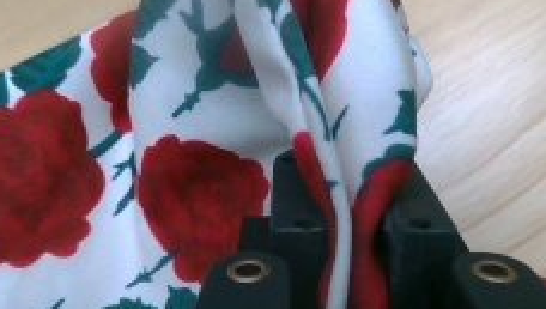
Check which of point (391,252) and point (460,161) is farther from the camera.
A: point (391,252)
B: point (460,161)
B
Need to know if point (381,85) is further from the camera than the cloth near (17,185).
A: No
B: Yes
A
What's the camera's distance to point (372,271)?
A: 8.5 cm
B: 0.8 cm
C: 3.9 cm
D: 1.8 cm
A
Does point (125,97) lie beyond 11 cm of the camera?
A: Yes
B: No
A
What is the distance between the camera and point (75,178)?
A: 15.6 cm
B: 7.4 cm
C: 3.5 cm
A
